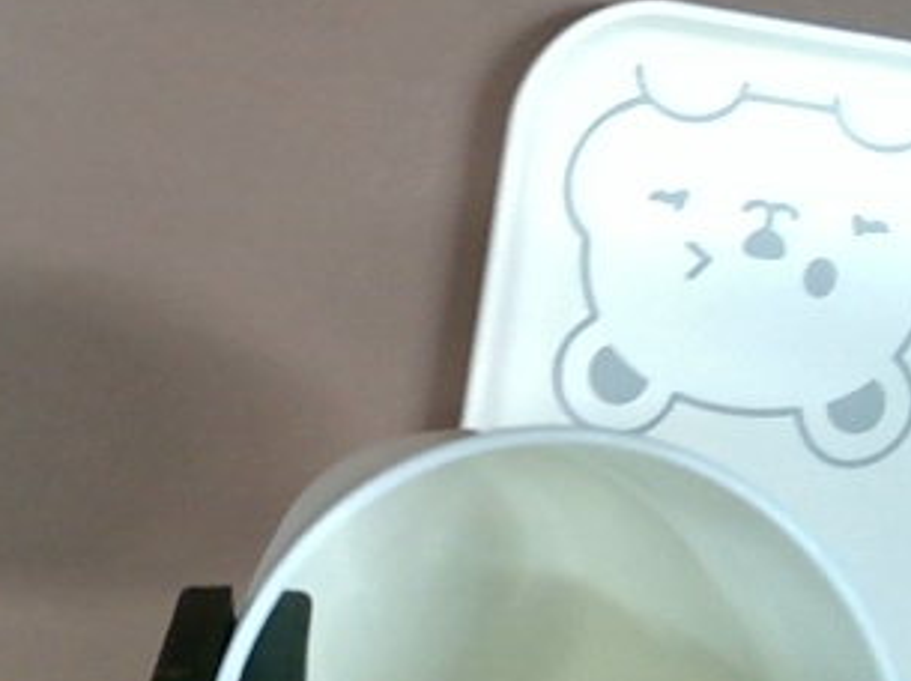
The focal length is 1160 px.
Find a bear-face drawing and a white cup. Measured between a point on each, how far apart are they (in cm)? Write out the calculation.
Bear-face drawing: at (769, 249), depth: about 28.0 cm
White cup: at (571, 592), depth: about 19.6 cm
Gap across the image: about 8.9 cm
Depth gap = 28.0 - 19.6 = 8.4 cm
Distance = sqrt(gap across the image^2 + depth gap^2) = sqrt(8.9^2 + 8.4^2) = 12.2 cm
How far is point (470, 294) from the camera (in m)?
0.28
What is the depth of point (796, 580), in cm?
16.0
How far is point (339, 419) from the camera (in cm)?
28.0
